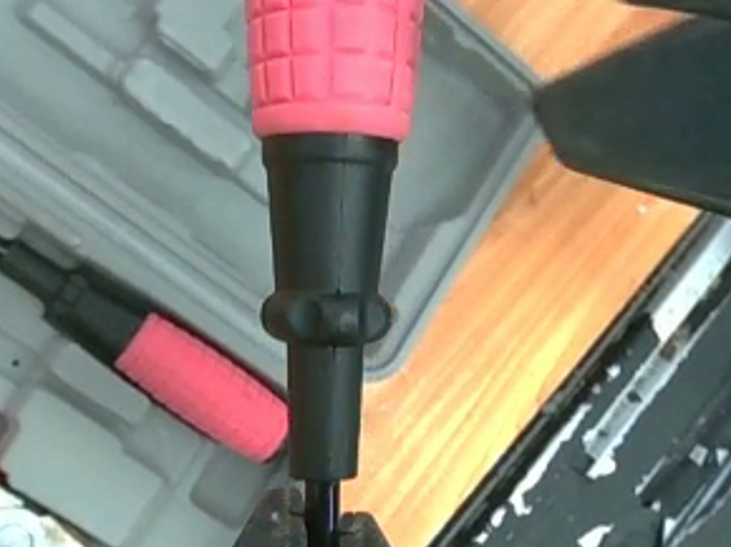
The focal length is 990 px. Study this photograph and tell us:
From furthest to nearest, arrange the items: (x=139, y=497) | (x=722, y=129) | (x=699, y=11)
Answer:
(x=139, y=497) > (x=722, y=129) > (x=699, y=11)

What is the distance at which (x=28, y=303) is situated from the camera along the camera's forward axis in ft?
0.91

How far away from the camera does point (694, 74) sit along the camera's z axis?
14.3 cm

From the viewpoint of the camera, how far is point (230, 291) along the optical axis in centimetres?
29.0

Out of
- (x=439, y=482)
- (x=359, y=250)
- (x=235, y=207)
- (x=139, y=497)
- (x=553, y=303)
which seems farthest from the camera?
(x=553, y=303)

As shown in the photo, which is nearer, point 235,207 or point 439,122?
point 235,207

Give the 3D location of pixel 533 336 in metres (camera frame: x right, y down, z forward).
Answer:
(0.059, 0.023, 0.354)

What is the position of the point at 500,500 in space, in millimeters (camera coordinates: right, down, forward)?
(47, 80, 342)

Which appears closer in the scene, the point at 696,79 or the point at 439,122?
the point at 696,79

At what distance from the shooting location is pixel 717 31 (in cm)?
14.4

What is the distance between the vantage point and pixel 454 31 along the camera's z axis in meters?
0.34

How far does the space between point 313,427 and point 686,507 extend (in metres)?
0.29

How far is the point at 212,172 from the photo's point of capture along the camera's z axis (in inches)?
12.14

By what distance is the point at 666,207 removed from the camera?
38.5 centimetres

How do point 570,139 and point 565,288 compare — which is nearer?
point 570,139

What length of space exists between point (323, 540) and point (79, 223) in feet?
0.58

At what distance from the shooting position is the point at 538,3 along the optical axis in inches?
14.68

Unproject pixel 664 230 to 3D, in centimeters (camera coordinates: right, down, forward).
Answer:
(11.3, -1.5, 38.3)

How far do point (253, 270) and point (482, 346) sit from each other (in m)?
0.09

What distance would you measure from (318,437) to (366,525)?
0.055 feet

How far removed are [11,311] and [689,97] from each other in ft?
0.65

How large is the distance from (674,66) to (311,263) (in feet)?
0.20

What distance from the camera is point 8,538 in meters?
0.26
